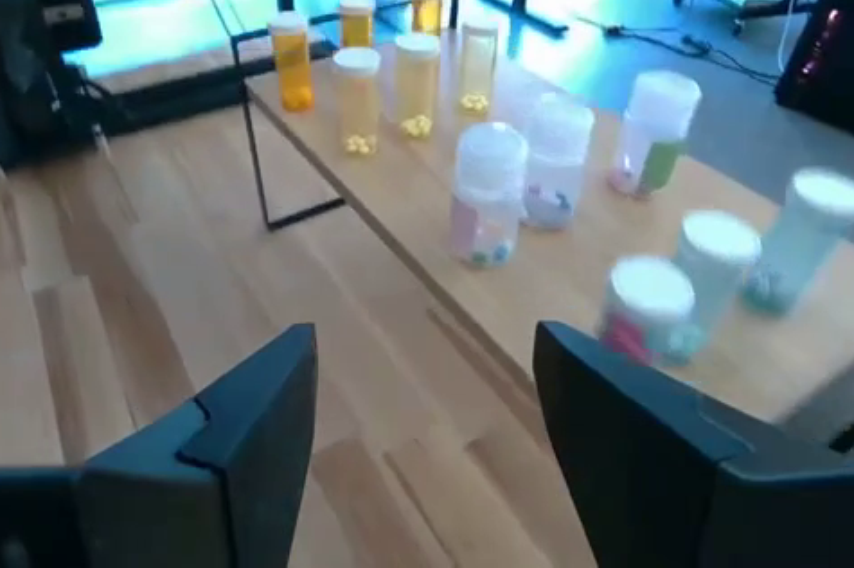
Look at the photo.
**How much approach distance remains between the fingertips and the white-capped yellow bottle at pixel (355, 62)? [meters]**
About 0.246 meters.

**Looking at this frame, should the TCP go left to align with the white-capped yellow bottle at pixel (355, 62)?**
Yep

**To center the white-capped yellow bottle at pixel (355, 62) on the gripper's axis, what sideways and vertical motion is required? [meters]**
The sideways and vertical offset from the gripper's axis to the white-capped yellow bottle at pixel (355, 62) is 0.025 meters left and 0.037 meters up.

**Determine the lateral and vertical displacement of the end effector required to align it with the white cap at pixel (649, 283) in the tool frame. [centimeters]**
The in-plane displacement from the gripper axis to the white cap at pixel (649, 283) amounts to 8.3 centimeters right and 2.7 centimeters down.

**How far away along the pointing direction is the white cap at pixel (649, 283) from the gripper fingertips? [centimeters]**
Roughly 8.9 centimeters.

